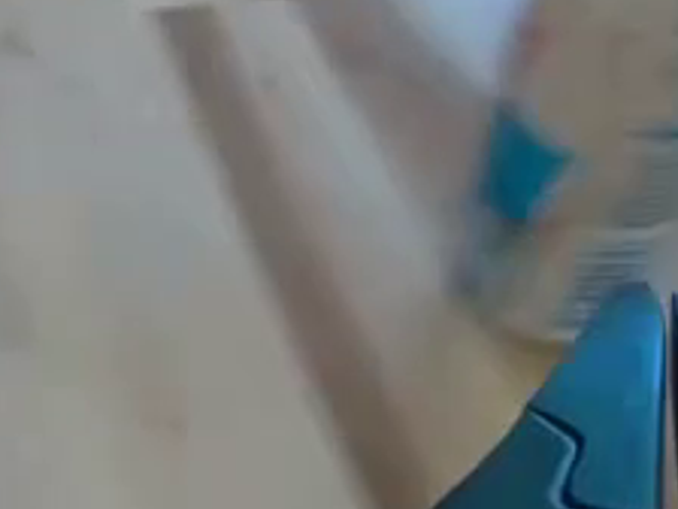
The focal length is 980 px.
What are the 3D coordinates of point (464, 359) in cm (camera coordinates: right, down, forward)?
(3.1, 2.6, 24.4)

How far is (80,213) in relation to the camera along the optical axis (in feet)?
0.865

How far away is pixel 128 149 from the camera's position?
0.280 meters

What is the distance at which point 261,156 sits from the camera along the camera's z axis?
0.931ft

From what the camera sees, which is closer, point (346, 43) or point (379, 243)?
point (379, 243)

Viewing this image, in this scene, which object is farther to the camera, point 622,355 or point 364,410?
point 364,410

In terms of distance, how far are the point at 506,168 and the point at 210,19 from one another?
5.38 inches

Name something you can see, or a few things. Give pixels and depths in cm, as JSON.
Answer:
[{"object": "can", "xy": [637, 68], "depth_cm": 18.4}]

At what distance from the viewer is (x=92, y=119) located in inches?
11.27

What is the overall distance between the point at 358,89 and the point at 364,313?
86 mm

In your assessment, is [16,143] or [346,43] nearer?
[16,143]

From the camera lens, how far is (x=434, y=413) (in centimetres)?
23.3

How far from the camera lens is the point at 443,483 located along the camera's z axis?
222mm

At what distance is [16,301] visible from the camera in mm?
245

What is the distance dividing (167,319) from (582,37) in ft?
0.383

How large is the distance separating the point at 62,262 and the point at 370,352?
2.94 inches

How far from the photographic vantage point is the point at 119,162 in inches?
10.89

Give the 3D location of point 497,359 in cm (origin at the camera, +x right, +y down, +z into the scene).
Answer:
(4.0, 2.6, 24.5)
